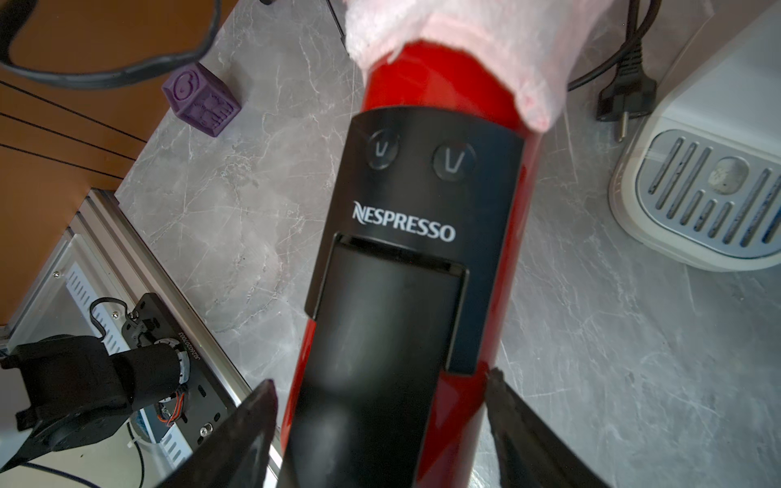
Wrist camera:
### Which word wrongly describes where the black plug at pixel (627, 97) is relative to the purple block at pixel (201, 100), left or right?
left

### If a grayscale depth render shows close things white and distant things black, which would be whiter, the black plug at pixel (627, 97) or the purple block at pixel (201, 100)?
the black plug

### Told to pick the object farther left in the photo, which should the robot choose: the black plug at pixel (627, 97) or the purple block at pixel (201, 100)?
the purple block

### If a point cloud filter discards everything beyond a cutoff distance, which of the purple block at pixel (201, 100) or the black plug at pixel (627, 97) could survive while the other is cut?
the black plug

